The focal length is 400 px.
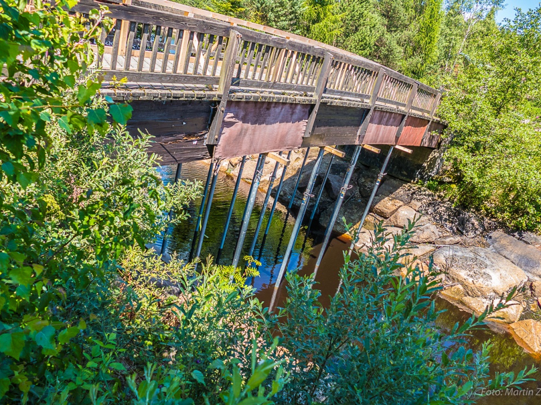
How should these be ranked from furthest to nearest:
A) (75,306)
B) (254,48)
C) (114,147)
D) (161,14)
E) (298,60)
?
(298,60), (254,48), (161,14), (114,147), (75,306)

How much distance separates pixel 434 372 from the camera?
1885 millimetres

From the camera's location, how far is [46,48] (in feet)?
4.33

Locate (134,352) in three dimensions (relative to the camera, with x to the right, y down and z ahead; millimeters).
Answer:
(-1037, 1140, 3032)

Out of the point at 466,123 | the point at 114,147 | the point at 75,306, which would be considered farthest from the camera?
the point at 466,123

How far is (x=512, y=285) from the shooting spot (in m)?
12.6

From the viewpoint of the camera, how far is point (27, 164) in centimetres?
313

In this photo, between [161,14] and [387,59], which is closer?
[161,14]

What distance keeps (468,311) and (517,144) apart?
6.39m

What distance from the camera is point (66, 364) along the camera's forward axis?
195 centimetres

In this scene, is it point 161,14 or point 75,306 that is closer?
point 75,306

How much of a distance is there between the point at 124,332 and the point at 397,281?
200 centimetres

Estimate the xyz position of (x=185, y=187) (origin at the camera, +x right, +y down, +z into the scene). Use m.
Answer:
(-0.85, -0.15, 4.02)

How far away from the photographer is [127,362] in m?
3.49

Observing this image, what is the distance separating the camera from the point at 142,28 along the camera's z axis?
3930mm

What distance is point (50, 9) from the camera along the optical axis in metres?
1.63

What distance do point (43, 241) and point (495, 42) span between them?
1835 centimetres

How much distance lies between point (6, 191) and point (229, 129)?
130 inches

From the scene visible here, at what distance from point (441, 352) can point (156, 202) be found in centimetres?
239

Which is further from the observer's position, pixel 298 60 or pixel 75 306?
pixel 298 60

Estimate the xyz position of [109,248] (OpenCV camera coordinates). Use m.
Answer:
(-0.86, 0.24, 2.14)

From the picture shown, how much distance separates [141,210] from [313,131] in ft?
16.6

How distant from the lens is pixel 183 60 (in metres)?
4.55
